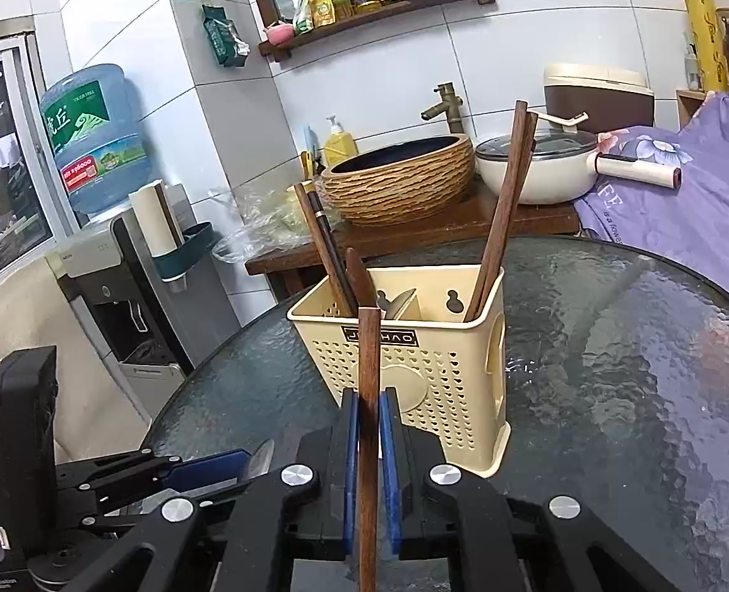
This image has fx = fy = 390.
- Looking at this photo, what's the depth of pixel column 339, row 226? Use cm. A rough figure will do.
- 96 cm or so.
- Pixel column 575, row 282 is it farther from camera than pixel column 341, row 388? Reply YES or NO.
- YES
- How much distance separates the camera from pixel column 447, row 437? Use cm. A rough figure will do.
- About 27 cm from the camera.
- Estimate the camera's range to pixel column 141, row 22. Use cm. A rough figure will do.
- The depth is 73 cm.
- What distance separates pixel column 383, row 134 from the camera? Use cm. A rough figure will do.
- Its depth is about 116 cm.
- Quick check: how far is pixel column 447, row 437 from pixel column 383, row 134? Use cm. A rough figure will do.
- 108 cm or so.
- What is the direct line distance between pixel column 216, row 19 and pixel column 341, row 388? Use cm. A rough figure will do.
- ~108 cm
